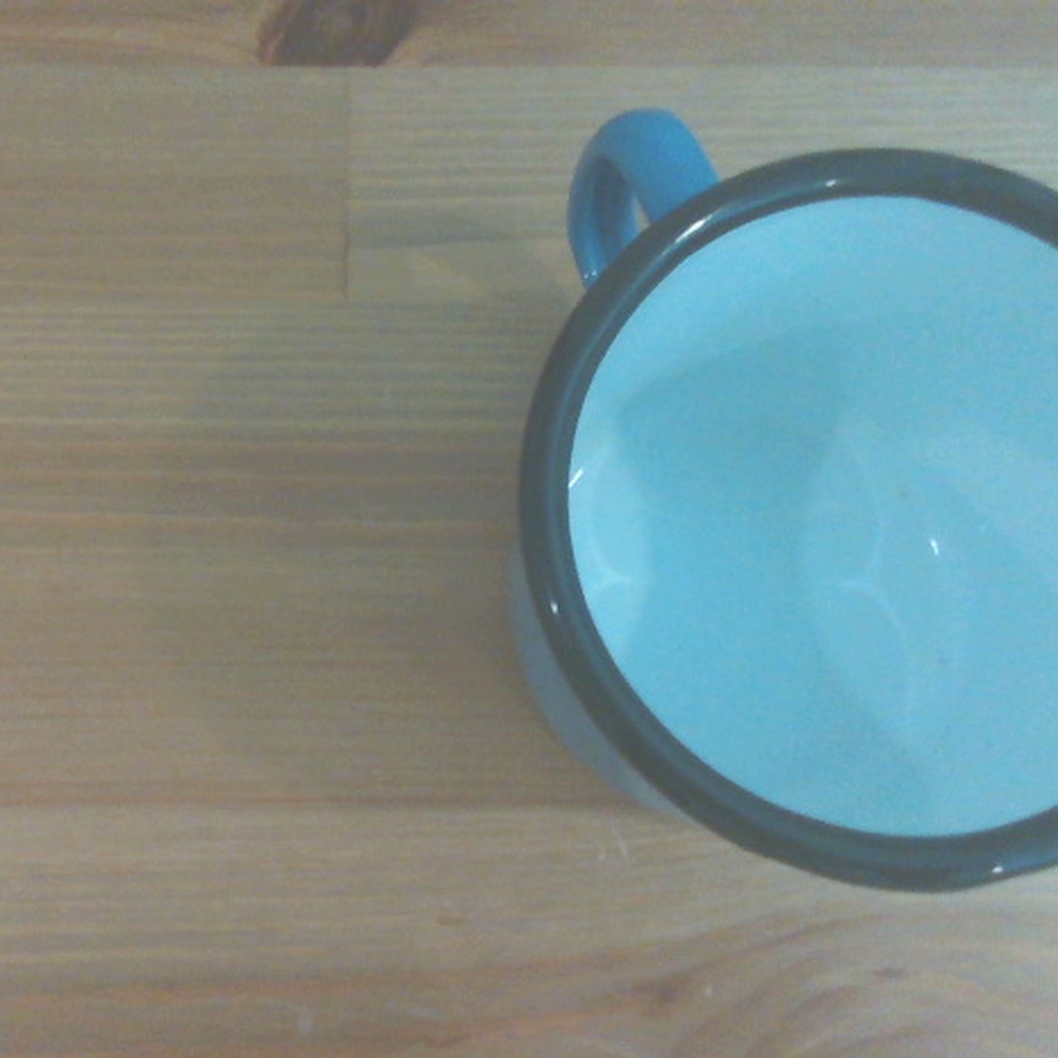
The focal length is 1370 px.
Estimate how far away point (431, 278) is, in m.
0.255
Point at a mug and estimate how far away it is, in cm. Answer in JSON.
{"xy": [827, 510], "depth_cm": 23.9}
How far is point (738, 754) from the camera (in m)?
0.231
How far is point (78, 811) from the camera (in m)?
0.237
